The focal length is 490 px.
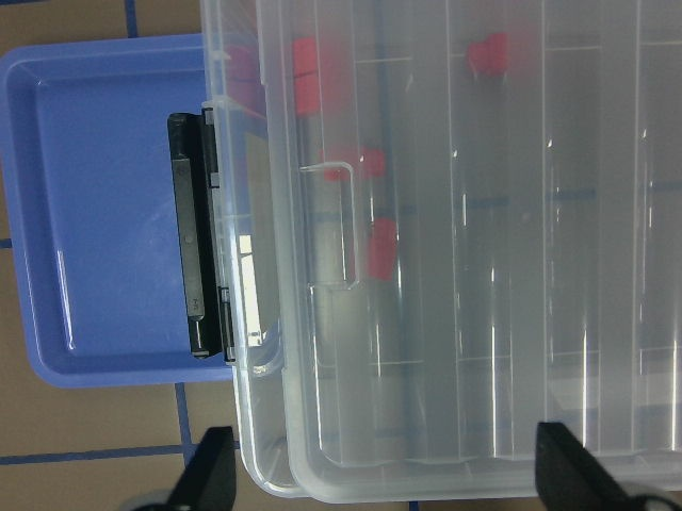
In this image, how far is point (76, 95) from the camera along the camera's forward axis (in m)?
0.487

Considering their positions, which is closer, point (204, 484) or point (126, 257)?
point (204, 484)

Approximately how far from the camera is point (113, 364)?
19.92 inches

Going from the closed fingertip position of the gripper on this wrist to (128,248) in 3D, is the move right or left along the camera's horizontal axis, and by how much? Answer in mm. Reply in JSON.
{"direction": "left", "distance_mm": 231}

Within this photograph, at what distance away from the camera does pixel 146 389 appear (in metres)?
0.520

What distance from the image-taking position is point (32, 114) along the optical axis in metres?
0.485

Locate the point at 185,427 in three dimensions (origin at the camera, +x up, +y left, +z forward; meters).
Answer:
(-0.181, 0.168, 0.526)

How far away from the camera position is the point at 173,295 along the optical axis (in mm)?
507

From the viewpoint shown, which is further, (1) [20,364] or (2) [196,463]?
(1) [20,364]

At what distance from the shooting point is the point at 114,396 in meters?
0.522

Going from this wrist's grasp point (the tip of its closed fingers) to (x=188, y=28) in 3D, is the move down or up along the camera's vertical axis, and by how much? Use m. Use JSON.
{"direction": "up", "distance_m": 0.280}

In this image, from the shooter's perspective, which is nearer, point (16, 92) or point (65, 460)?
point (16, 92)

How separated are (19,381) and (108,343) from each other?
107 millimetres

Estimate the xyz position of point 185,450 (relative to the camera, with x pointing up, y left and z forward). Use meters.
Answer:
(-0.208, 0.169, 0.530)

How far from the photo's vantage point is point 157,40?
457mm

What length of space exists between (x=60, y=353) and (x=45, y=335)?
0.083 feet

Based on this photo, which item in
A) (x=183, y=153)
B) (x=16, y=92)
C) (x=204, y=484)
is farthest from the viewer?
(x=16, y=92)

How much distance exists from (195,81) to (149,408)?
1.117 ft

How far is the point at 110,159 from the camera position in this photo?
0.493 metres

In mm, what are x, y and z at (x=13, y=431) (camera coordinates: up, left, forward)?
(-188, 355, 529)

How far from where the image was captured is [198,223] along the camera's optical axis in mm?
348

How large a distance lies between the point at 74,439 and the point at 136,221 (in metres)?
0.247

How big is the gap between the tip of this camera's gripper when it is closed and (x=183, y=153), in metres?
0.256

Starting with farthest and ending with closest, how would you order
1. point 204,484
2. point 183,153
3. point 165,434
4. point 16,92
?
point 165,434 > point 16,92 > point 183,153 > point 204,484

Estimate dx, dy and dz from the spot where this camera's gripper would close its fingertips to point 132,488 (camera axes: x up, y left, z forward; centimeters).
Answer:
(-19.3, 24.2, 37.5)

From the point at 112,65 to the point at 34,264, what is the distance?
0.208 m

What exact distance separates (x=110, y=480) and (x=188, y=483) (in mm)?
510
